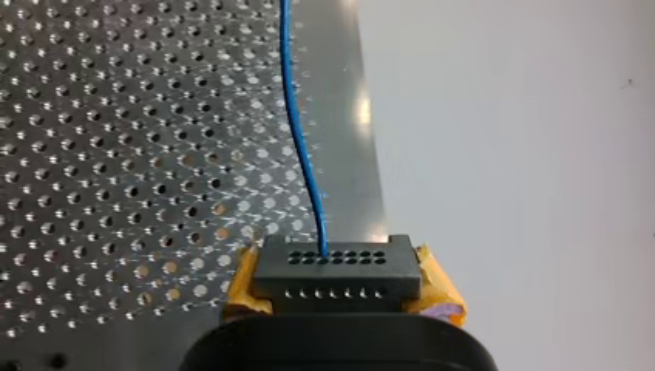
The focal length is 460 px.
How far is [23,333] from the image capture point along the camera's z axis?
0.331m

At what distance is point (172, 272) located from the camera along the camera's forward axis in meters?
0.350

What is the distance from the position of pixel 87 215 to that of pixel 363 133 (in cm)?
22.0

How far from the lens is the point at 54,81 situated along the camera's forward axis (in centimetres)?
34.6

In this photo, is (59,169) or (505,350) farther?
(505,350)

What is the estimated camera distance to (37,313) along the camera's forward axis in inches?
13.12

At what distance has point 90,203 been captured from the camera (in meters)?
0.344

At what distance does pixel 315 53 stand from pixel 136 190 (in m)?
0.178

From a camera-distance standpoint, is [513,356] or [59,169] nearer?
[59,169]

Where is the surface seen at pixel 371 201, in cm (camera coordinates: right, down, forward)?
(3.4, 0.3, 37.9)

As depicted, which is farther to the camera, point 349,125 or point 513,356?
point 513,356

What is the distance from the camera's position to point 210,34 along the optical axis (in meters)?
0.367

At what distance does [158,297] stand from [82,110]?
15.0cm

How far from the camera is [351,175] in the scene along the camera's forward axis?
37.8 cm

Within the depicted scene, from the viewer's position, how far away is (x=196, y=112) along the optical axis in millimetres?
361

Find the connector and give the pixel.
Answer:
(335,271)

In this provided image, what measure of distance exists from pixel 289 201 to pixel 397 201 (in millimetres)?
101

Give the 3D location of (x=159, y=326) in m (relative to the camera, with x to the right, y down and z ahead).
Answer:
(-0.126, 0.095, 0.346)
